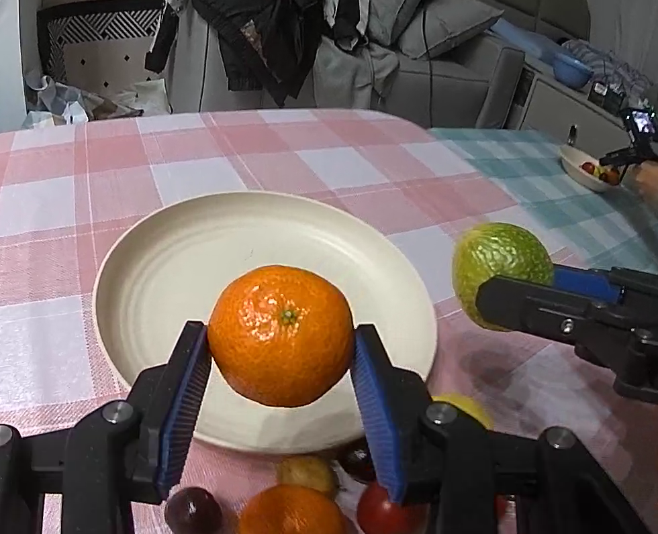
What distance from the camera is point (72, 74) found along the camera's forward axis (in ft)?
5.593

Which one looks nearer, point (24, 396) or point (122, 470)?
point (122, 470)

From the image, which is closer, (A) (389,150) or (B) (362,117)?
(A) (389,150)

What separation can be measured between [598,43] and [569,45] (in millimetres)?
1162

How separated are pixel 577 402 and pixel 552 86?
1.597 m

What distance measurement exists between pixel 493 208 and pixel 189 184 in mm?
347

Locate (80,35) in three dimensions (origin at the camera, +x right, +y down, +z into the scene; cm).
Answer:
(-124.7, -117.1, 158.1)

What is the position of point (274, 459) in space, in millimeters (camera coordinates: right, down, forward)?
(-28, 111, 216)

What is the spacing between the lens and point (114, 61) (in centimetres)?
177.9

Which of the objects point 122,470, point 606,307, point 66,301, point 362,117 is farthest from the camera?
point 362,117

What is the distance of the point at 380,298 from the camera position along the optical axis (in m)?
0.311

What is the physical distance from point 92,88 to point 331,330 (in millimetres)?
2343

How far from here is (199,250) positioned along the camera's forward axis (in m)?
0.309

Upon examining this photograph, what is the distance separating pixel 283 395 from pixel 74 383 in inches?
7.24

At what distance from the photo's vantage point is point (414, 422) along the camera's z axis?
0.262ft

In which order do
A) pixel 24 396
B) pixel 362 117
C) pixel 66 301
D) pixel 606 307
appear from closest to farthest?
pixel 606 307 → pixel 24 396 → pixel 66 301 → pixel 362 117

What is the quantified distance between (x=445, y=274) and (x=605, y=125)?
1.402 metres

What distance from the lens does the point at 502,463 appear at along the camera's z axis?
70 mm

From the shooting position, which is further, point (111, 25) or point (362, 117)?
point (111, 25)

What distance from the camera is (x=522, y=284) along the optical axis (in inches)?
5.34

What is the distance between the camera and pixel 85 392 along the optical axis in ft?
0.699

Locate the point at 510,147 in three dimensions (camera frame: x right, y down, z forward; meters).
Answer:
(0.516, -0.319, 1.041)

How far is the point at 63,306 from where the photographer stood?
0.830ft
